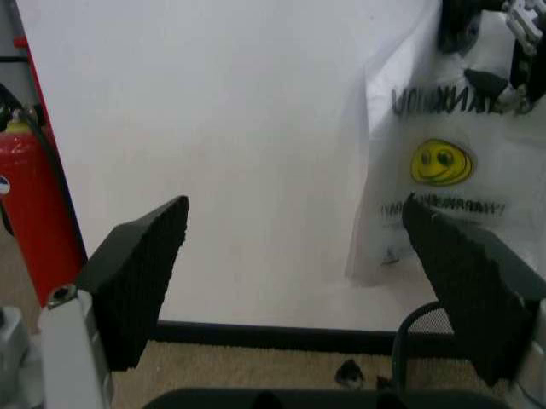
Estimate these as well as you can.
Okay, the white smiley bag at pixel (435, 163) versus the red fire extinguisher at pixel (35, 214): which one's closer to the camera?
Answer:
The white smiley bag is nearer.
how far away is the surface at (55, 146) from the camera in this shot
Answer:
Its depth is about 62.0 cm.
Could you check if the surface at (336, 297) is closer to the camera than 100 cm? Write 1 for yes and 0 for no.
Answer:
1
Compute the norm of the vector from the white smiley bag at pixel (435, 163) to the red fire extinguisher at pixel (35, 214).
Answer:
approx 84.8 cm
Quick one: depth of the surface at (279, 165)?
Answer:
It's 55.6 cm away.
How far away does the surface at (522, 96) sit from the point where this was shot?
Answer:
Estimated at 41.7 cm.
